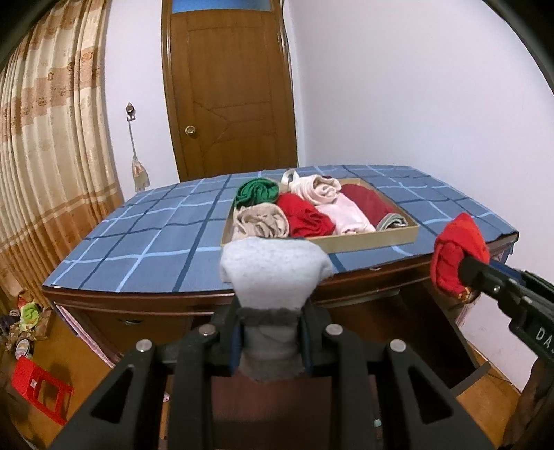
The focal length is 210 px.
Prompt: Has point (259, 78) got more than 600 mm of space between it and the camera?
Response: yes

Prompt: What is the depth value of point (422, 131)? I need it in millimetres. A rough figure will do. Just the number.
Response: 633

Prompt: closer to camera: point (291, 118) or point (280, 312)?
Response: point (280, 312)

Prompt: Please tell me the depth of point (228, 144) as seen from the camera. I need it in millimetres. A rough figure will do. Just the number.
Response: 1348

Prompt: What's the as-the-crow-flies distance from point (364, 376) to point (191, 200)? I need it in millimetres. A rough figure will do. Just the number.
Response: 560

Prompt: Give me the range from the camera to point (364, 376). I need it in millimetres. A rough figure will do. Just the number.
Response: 52

Prompt: Is point (191, 200) less than 700 mm away from where the picture was taken?
Response: yes

